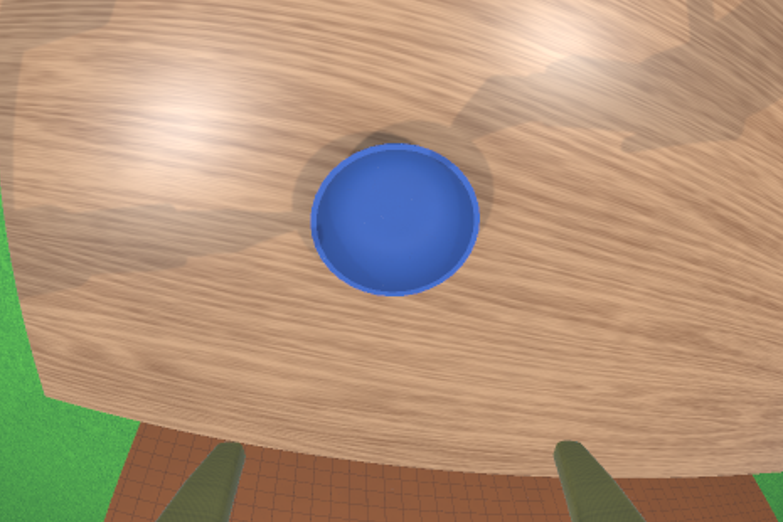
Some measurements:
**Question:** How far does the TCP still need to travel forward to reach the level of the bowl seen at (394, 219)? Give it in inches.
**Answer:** ~6.5 inches

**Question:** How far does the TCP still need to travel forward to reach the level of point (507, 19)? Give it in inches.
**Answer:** ~6.7 inches

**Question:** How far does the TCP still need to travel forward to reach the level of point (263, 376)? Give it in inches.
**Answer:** ~6.6 inches

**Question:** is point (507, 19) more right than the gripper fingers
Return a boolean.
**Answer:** true

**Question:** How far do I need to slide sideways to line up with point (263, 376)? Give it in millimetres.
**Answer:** 97 millimetres left

